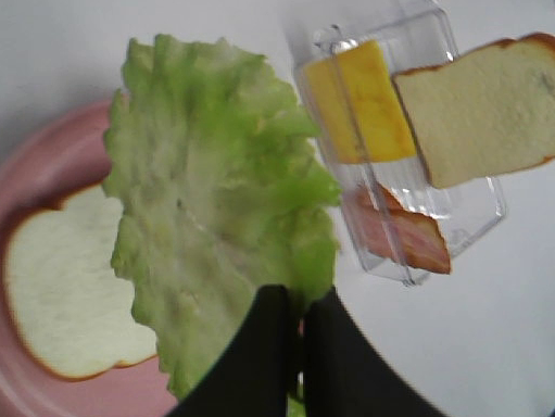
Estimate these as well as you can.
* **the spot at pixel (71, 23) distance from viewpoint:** 12.2 inches
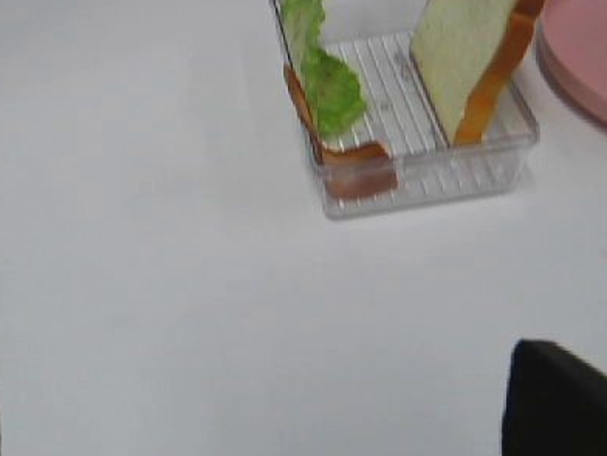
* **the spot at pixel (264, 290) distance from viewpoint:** 17.6 inches
